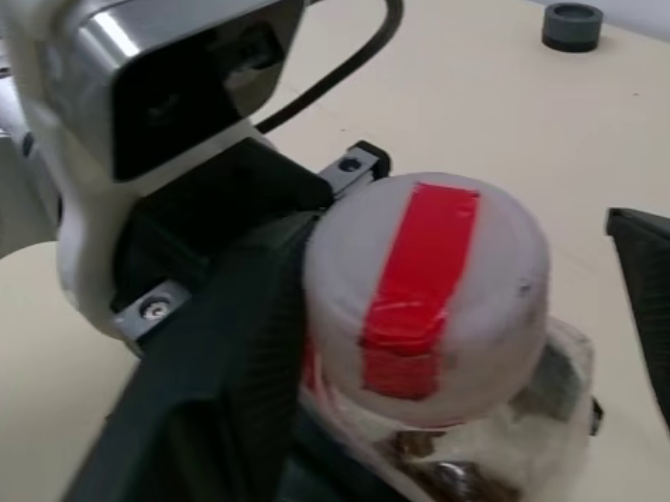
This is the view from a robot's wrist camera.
Of the right or left border of the picture, which does the bottle at pixel column 443, row 374 sit away from?
(A) right
(B) left

(B) left

If the picture were mirrored top-to-bottom, would the bottle at pixel column 443, row 374 then sit nearer the bottom edge than the red label strip at pixel column 422, row 274?
(A) yes
(B) no

(B) no

After spinning the image half a turn, is the bottle at pixel column 443, row 374 on the right-hand side?
(A) yes
(B) no

(B) no

